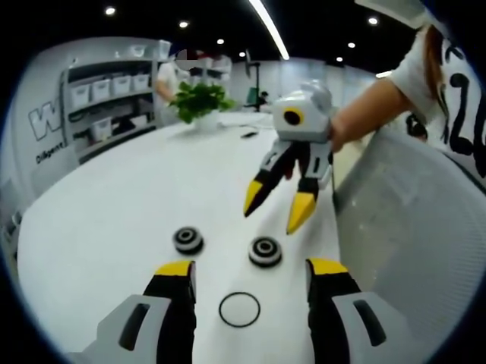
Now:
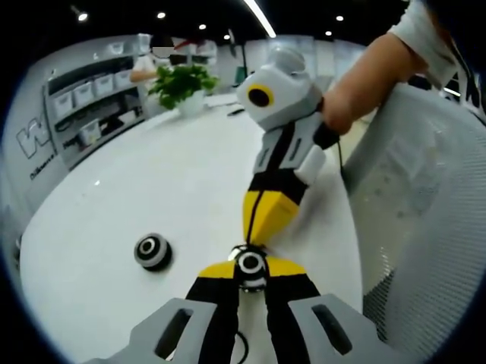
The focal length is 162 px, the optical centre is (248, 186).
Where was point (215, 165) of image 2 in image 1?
[233, 181]
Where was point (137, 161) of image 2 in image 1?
[159, 167]
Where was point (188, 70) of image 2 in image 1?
[208, 89]
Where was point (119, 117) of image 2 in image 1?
[131, 120]
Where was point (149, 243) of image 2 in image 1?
[187, 233]
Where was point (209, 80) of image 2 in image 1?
[227, 101]
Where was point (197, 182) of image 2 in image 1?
[220, 193]
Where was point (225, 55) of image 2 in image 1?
[239, 73]
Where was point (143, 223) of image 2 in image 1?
[174, 219]
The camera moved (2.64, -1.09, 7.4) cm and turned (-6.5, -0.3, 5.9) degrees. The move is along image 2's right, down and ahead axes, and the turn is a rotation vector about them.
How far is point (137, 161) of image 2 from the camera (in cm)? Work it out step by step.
Same point in image 1: (159, 167)
Lens distortion: too large to triangulate
Depth ≈ 37.0 cm
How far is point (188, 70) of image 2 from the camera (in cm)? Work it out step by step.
Same point in image 1: (208, 89)
Lens distortion: too large to triangulate
Depth ≈ 58.7 cm
